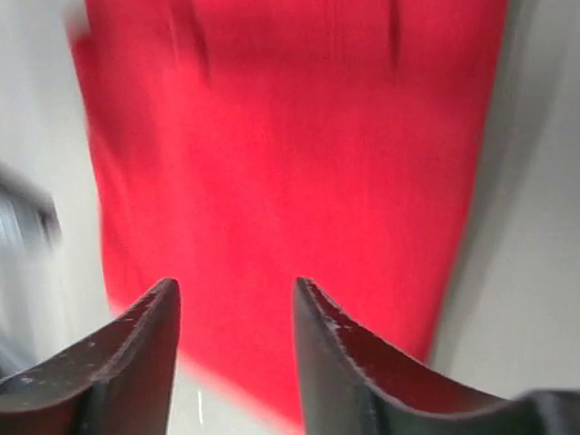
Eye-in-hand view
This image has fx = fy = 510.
Is the red cloth @ (x=300, y=100) more in the foreground than the point at (x=561, y=167)?
1: No
2: Yes
Answer: 1: No
From where this photo was taken, how far away is the point at (x=283, y=102)?
1: 3.9 inches
2: 8.0 inches
3: 0.9 inches
4: 1.9 inches
Answer: 2: 8.0 inches
Is the camera closer to the point at (x=4, y=50) than to the point at (x=140, y=389)?
1: Yes
2: No
Answer: 2: No
At what distance from the camera does the point at (x=483, y=377) appear?
1: 30.8 inches
2: 8.4 inches
3: 16.0 inches
4: 59.0 inches
Answer: 2: 8.4 inches
What is the distance between the camera and the point at (x=239, y=194)?
1: 9.2 inches
2: 17.8 inches
3: 66.8 inches
4: 34.5 inches
Answer: 1: 9.2 inches
